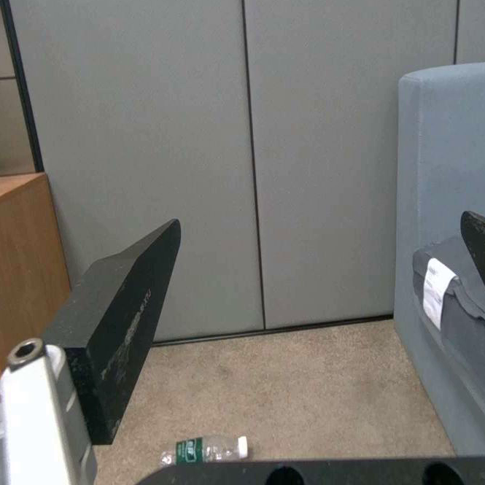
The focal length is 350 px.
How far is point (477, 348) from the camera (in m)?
0.503
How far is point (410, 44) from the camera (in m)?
0.812
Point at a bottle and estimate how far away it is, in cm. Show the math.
Pixel: (205, 448)
Endpoints: (162, 453), (248, 446)
Apparent size = sqrt((248 - 162)^2 + (453 - 446)^2) = 86 px
True size: about 18.2 cm
Depth = focal length * true size / apparent size = 350 * 18.2 / 86 = 74.1 cm
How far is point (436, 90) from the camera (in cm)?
72.4
